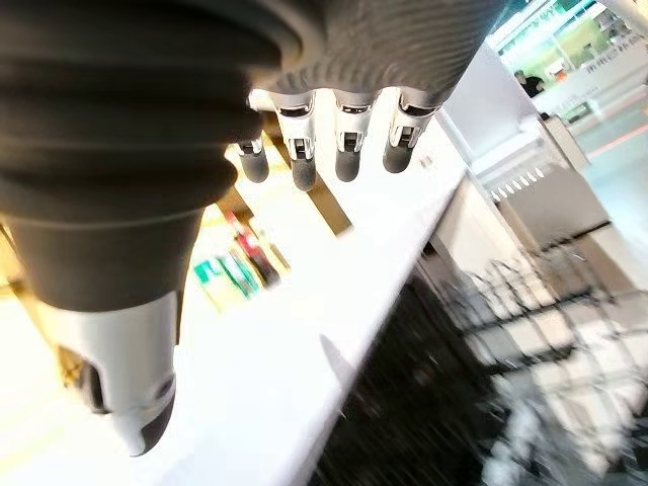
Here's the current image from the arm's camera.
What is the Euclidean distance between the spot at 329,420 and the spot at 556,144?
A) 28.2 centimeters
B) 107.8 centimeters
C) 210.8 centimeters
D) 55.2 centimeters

B

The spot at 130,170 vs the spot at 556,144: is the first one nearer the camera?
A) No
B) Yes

B

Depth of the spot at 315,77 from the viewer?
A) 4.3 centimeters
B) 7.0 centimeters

B

